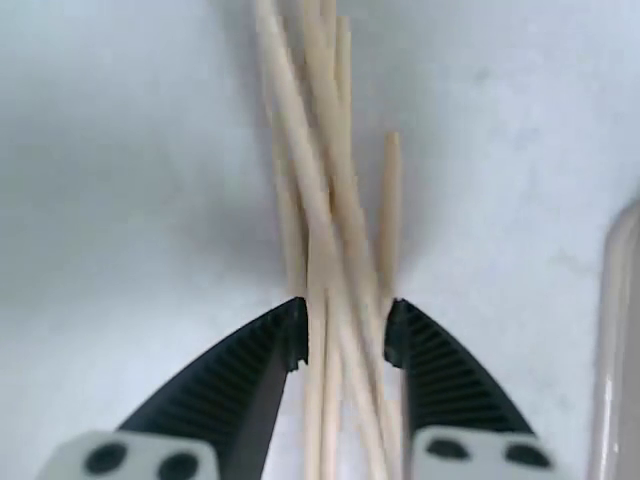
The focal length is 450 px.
is the camera less than 23 centimetres away from the surface at (17, 430)
yes
Measure the surface at (568, 35) to the surface at (427, 325), straight line. A rough figure will do.
10 centimetres
Ranking the surface at (427, 325) and the surface at (517, 191) by distance from the camera, which comes out farther?
the surface at (517, 191)
How far is the surface at (131, 176) from where the picture was taken? A rough figure will do.
13 centimetres
The surface at (568, 35) is how far from the camera? A rough figure will do.
14 centimetres
Is the gap between the camera and the surface at (289, 328) smaller than 20 centimetres?
yes
Let me know the depth of the surface at (75, 195). A rough figure will do.
13 centimetres
